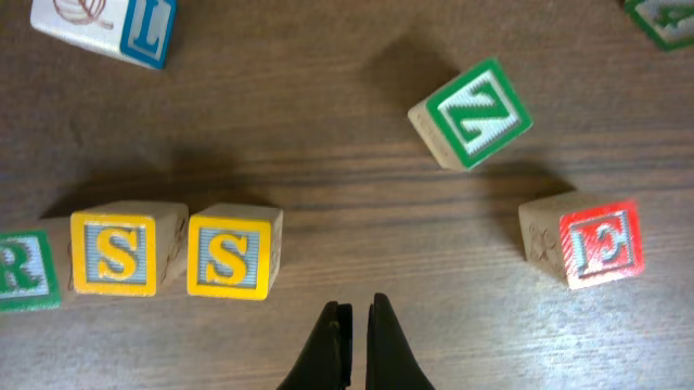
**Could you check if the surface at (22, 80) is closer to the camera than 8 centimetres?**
No.

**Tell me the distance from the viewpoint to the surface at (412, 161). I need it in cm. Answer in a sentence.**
The distance between the camera and the surface at (412, 161) comes out to 15.9 centimetres.

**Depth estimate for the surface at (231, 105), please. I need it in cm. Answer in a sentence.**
Relative to the camera, the surface at (231, 105) sits at a depth of 15.3 centimetres.

